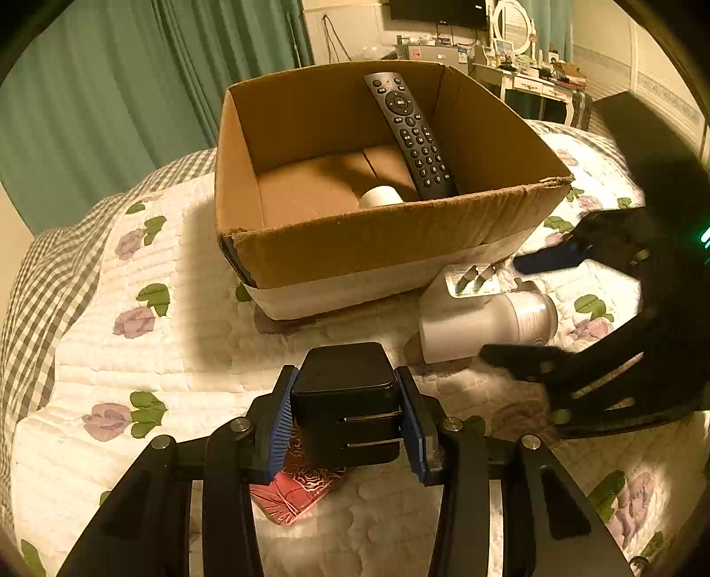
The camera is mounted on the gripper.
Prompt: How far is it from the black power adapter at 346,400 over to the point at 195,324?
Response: 6.8 inches

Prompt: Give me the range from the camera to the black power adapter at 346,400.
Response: 3.7 inches

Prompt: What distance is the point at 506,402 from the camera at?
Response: 5.6 inches

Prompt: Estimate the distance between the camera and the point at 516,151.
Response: 5.7 inches

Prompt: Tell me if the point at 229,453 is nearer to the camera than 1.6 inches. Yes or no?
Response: No

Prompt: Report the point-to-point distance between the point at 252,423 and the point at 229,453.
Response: 0.6 inches

